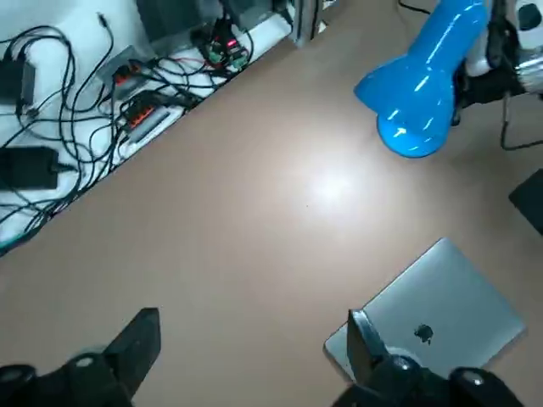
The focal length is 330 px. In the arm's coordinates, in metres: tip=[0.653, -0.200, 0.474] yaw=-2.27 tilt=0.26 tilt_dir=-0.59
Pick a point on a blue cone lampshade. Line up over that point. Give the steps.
Blue cone lampshade: pixel (425, 93)
Going straight down, the gripper lands at: (280, 268)
Gap right in the picture: about 0.155 m
Gap up in the picture: about 0.187 m
Picture right, in the arm's axes = (cos(yaw), sin(yaw)) = (cos(-2.27), sin(-2.27)) = (-0.644, -0.765)
Picture up, in the arm's axes = (-sin(yaw), cos(yaw)) = (0.765, -0.644)
Move = gap right * picture right + gap up * picture up = 0.155 * (-0.644, -0.765) + 0.187 * (0.765, -0.644) = (0.043, -0.239) m
Goal = tip + move = (0.653, -0.200) + (0.043, -0.239) = (0.696, -0.439) m
Distance to move = sqrt(0.043^2 + (-0.239)^2) = 0.243 m
Lined up to begin with (within 0.02 m)? 0.243 >= 0.02, so no
